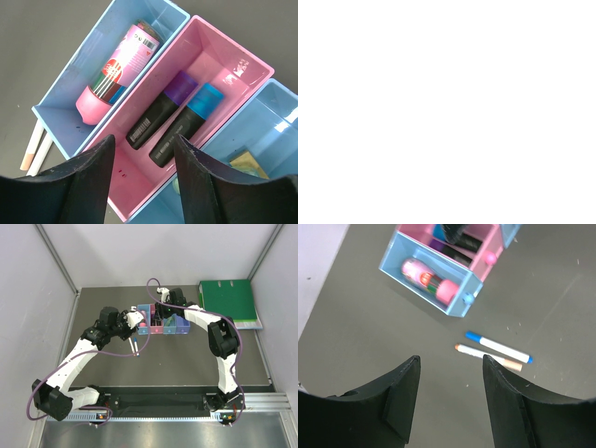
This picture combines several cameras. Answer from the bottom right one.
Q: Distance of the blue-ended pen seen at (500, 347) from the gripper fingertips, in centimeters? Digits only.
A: 19.4
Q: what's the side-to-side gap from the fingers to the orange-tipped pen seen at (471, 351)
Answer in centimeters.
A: right: 4.0
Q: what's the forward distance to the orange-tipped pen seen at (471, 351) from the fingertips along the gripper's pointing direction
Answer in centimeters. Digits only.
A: 11.7
